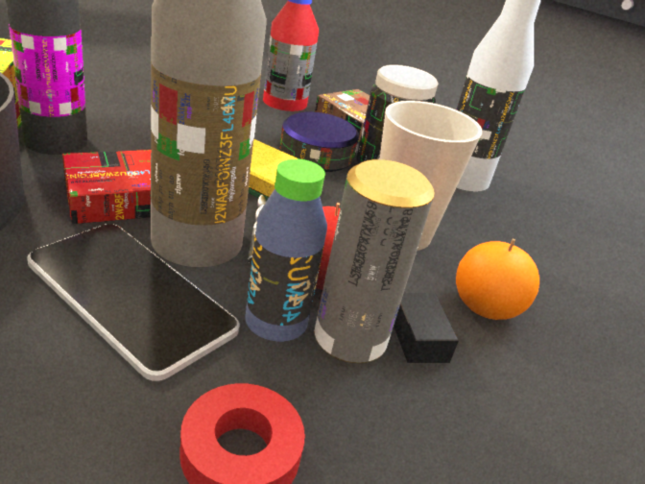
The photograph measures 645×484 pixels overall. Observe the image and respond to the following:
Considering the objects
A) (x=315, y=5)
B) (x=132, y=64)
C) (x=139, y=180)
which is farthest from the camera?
(x=315, y=5)

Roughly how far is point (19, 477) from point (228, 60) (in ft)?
0.882

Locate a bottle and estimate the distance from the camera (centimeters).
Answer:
[287,253], 37.5 centimeters

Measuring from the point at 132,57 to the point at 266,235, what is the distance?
0.572 m

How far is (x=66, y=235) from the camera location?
476mm

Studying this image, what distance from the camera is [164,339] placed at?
0.390 m

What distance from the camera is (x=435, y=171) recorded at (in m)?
0.484

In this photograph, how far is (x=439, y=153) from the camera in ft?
1.553

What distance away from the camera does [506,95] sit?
23.52 inches

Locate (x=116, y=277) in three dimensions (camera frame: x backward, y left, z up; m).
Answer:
(-0.432, 0.151, -0.026)

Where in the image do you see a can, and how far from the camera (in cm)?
[320,139], 62.1 cm

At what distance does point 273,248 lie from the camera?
0.376m

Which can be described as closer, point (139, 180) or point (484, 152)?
point (139, 180)

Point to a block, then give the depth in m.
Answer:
(424, 329), 0.418 m

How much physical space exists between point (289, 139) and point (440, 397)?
332 mm

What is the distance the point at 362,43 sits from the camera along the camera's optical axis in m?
1.070

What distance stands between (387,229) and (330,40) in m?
0.789

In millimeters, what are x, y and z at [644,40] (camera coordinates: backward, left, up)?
(-1487, -792, 495)

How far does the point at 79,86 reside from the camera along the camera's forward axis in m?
0.561

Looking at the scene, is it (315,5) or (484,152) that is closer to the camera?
(484,152)
